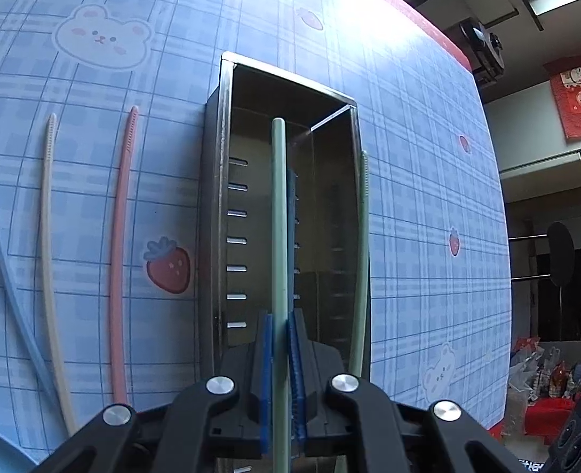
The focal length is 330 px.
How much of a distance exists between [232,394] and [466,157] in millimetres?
429

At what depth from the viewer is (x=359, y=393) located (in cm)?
7.5

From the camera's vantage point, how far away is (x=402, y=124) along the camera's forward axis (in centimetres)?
30.7

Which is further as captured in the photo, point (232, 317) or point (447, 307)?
point (447, 307)

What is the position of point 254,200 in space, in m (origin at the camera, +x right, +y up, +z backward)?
(-0.022, 0.022, -0.197)

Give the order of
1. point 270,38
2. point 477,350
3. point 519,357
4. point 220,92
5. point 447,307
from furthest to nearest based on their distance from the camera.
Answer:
point 519,357 → point 477,350 → point 447,307 → point 270,38 → point 220,92

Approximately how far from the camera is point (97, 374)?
132mm

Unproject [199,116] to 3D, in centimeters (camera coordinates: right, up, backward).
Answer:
(-5.5, 7.3, -18.5)

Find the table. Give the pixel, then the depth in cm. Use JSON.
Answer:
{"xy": [427, 218], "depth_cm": 30.4}

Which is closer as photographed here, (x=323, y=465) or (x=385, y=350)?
(x=323, y=465)

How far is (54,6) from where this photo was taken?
13.2cm

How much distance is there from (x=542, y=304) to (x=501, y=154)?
204.3 cm

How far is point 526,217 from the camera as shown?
6.226 ft

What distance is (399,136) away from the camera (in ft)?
0.984

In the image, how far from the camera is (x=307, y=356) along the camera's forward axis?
9.5 cm

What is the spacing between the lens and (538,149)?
1266 mm

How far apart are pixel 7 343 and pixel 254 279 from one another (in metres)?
0.143

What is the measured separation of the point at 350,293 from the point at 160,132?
0.145 meters
